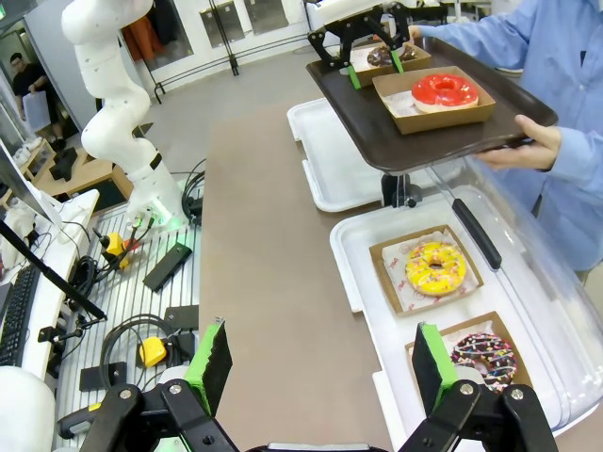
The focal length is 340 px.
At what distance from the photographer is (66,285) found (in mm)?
585

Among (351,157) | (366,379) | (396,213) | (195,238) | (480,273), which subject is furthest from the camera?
(195,238)

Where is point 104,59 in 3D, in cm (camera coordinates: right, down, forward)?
(-44.4, -38.9, 60.5)

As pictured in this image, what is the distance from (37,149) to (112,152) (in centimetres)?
271.9

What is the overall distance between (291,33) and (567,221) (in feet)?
13.366

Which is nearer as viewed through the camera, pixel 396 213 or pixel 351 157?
pixel 396 213

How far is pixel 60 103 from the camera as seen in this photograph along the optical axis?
3.424 m

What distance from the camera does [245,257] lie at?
635 mm

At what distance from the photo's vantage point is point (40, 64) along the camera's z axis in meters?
2.856

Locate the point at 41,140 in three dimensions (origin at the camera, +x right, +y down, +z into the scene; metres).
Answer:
(-2.612, -0.929, 2.630)

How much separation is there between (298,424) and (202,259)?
0.373 metres

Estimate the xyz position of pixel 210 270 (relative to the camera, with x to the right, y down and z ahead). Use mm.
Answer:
(-174, 72, 632)

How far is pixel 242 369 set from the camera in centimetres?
48.5

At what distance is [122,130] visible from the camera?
74.5 centimetres

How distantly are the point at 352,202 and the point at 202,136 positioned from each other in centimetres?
256.8

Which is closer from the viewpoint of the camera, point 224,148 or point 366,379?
point 366,379

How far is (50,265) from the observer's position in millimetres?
898

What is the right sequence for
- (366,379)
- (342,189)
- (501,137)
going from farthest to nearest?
1. (342,189)
2. (366,379)
3. (501,137)

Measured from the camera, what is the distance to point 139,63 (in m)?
3.571

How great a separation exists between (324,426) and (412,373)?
0.137 metres

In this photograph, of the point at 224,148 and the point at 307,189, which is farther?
the point at 224,148

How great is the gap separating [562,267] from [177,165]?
2688 millimetres

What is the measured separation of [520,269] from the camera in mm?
465
